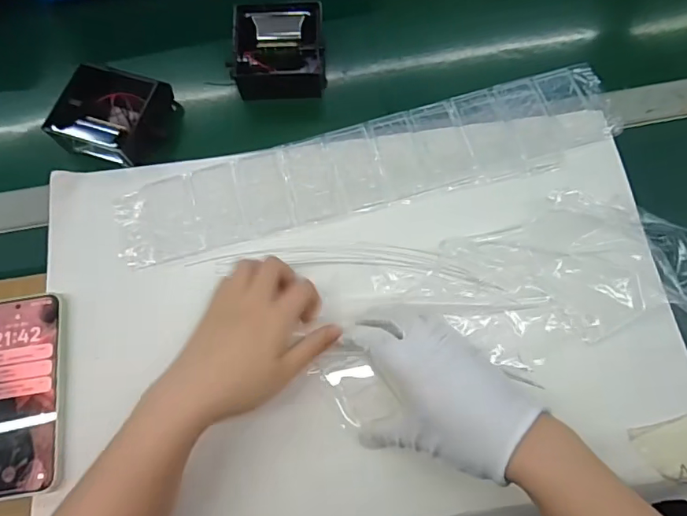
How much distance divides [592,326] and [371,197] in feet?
0.738

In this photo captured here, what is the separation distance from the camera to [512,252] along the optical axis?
1.408 feet

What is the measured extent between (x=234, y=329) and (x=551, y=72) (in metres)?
0.412

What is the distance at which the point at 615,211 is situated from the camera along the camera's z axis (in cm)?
43.7

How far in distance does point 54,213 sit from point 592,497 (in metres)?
0.493

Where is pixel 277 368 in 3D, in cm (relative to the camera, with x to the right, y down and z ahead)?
(-4.9, 8.2, 36.2)

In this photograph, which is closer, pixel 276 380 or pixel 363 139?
pixel 276 380

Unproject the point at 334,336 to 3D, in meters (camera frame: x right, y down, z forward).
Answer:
(-0.008, 0.063, 0.391)

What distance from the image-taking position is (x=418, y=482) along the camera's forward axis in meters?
0.410

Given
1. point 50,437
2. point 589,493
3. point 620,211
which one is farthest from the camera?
point 620,211

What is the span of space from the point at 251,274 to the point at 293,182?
11.1 centimetres

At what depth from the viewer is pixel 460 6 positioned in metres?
0.745

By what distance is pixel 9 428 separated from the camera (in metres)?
0.392

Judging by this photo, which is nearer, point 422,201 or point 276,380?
point 276,380

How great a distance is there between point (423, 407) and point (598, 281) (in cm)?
19.6

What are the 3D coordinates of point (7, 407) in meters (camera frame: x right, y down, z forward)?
(-0.277, 0.123, 0.402)

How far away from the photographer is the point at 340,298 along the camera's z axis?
1.384 feet

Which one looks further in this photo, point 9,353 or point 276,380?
point 9,353

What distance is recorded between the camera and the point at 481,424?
12.53 inches

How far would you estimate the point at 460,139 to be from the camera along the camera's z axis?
18.56 inches

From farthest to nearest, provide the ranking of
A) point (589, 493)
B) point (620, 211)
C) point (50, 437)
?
point (620, 211)
point (50, 437)
point (589, 493)

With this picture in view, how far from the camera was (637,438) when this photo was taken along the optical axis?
1.290 feet

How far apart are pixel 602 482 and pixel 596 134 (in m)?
0.320
